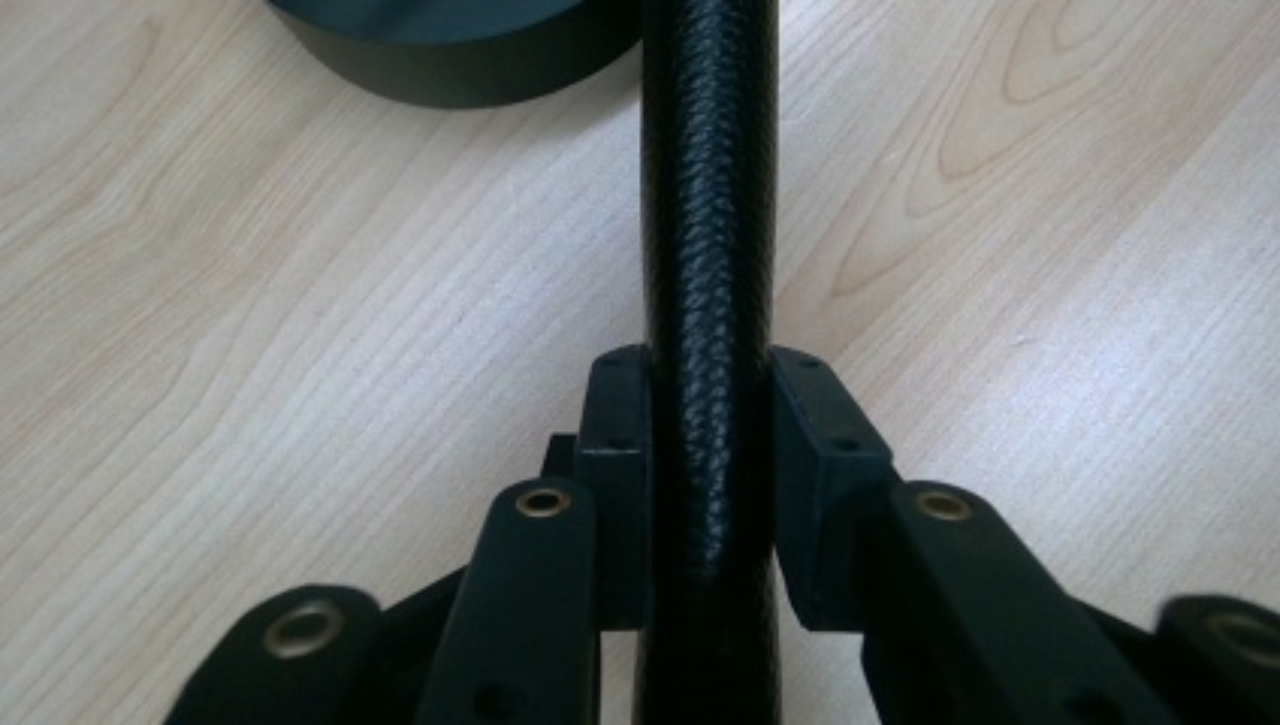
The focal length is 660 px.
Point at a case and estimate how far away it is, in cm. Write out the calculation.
Position in the image: (710, 228)
Edge pixels: (653, 362), (768, 362)
Apparent size = 768 − 653 = 115 px
True size ≈ 1.7 cm
Depth = focal length × true size / apparent size = 660 × 1.7 / 115 = 9.8 cm
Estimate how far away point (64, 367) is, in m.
0.193
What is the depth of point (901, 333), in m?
0.177
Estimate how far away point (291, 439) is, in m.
0.184
